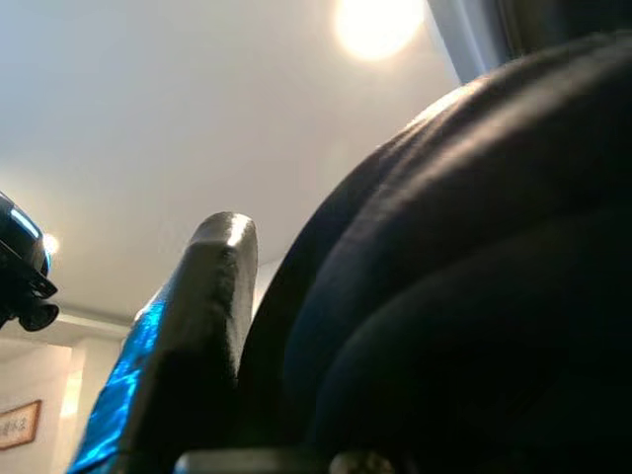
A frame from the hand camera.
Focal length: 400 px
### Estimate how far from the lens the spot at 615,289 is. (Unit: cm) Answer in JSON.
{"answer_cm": 5.8}

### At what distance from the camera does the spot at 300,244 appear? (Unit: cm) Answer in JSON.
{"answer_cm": 6.8}

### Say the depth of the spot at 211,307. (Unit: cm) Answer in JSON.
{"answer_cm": 6.0}

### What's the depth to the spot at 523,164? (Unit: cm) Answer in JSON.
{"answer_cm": 6.3}

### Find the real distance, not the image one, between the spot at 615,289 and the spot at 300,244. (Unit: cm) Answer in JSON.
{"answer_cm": 4.8}

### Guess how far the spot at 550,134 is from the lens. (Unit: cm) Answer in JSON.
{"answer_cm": 6.3}

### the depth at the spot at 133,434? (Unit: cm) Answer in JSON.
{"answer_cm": 5.8}

